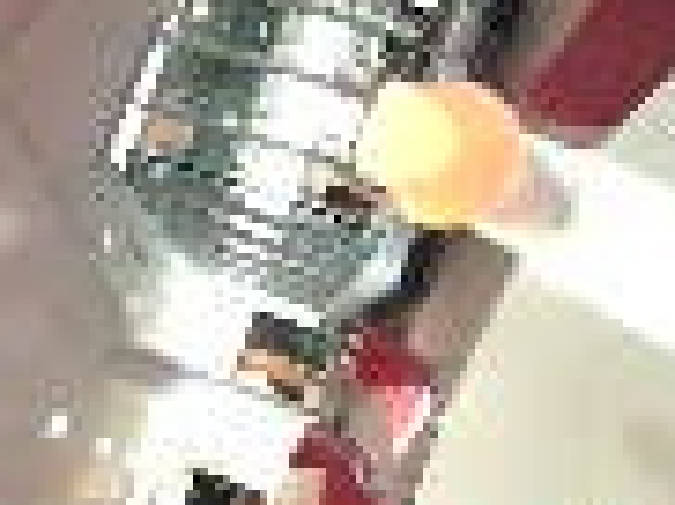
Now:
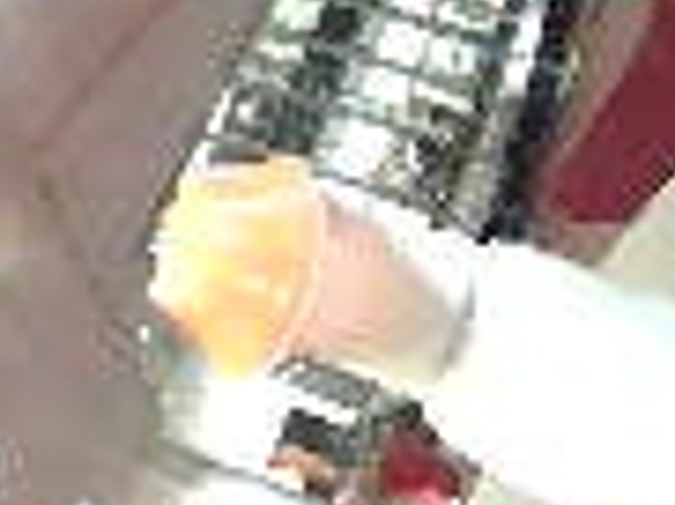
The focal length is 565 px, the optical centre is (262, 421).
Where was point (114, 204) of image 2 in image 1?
[73, 114]
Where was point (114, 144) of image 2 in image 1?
[70, 51]
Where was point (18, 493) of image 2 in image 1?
out of view
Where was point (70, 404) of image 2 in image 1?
[38, 320]
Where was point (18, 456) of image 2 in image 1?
out of view
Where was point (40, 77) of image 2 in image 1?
out of view
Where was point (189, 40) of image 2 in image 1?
out of view
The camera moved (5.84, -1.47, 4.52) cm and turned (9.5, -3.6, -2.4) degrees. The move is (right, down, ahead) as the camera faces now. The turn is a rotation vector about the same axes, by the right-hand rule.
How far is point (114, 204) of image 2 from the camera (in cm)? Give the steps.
In image 1: (73, 114)
Lens distortion: too large to triangulate
Depth ≈ 408.4 cm
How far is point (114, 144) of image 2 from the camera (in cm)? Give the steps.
In image 1: (70, 51)
Lens distortion: too large to triangulate
Depth ≈ 381.2 cm
